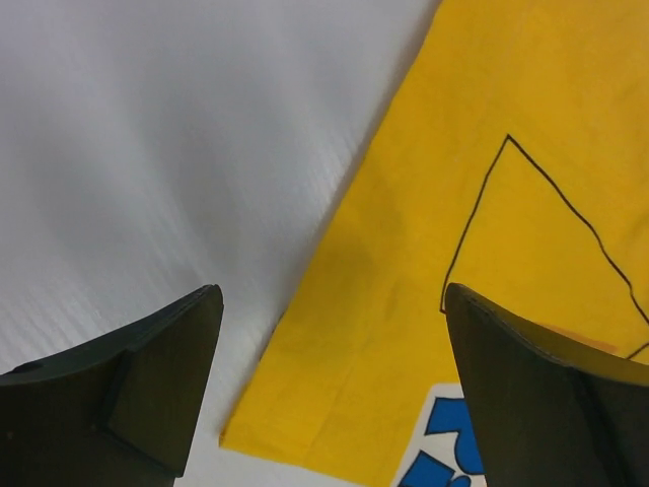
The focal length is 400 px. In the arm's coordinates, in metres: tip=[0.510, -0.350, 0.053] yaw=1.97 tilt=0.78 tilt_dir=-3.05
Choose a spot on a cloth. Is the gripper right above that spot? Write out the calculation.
Cloth: at (501, 183)
Spot straight below the gripper: (316, 280)
Error right in the image ≈ 0.090 m
Error up in the image ≈ 0.042 m
Image right, in the arm's axes = (cos(yaw), sin(yaw)) = (cos(1.97), sin(1.97)) = (-0.389, 0.921)
Image up, in the arm's axes = (-sin(yaw), cos(yaw)) = (-0.921, -0.389)
Move = error right * image right + error up * image up = 0.090 * (-0.389, 0.921) + 0.042 * (-0.921, -0.389) = (-0.074, 0.067) m
New position = tip + move = (0.510, -0.350) + (-0.074, 0.067) = (0.436, -0.283) m
Length of the move = sqrt((-0.074)^2 + 0.067^2) = 0.100 m
Lined up (within 0.02 m)? 0.100 >= 0.02, so no
